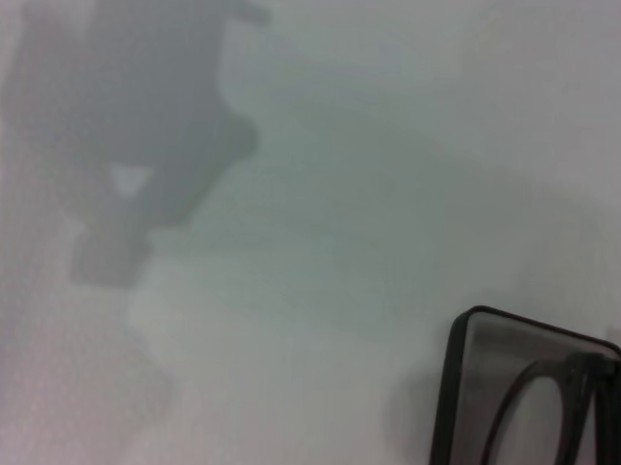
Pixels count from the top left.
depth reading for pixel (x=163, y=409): 20.9 cm
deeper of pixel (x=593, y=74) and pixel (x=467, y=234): Pixel (x=593, y=74)
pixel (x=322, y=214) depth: 24.3 cm
